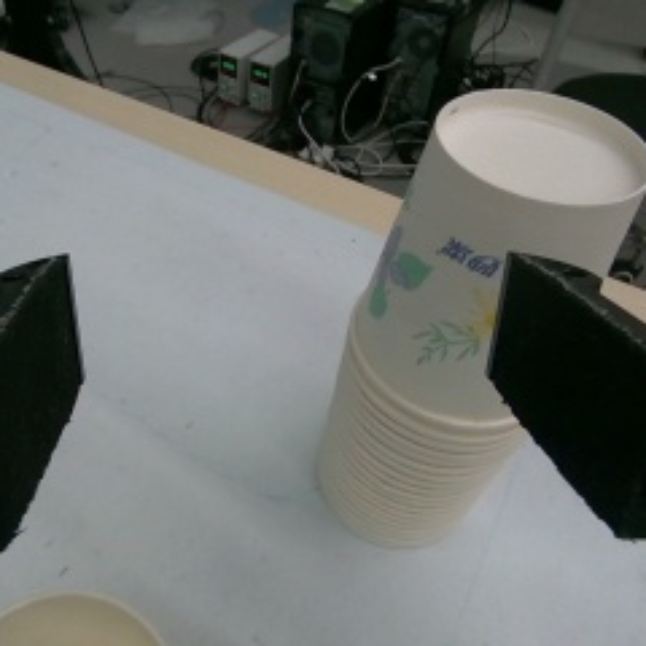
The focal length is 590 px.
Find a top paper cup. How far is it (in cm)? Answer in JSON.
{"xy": [531, 181], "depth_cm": 13.7}
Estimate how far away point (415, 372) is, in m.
0.179
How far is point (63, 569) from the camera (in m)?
0.249
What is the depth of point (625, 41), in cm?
149.2
